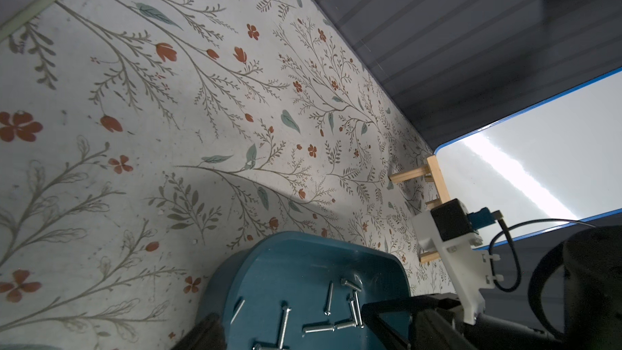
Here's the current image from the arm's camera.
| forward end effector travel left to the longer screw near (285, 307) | 8.4 cm |
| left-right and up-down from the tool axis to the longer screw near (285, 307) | left by 3.0 cm; down by 9.8 cm |
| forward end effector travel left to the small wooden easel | 30.8 cm |
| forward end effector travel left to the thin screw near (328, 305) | 11.5 cm |
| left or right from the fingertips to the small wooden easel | right |
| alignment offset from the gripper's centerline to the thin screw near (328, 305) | right by 1.3 cm; down by 13.3 cm |
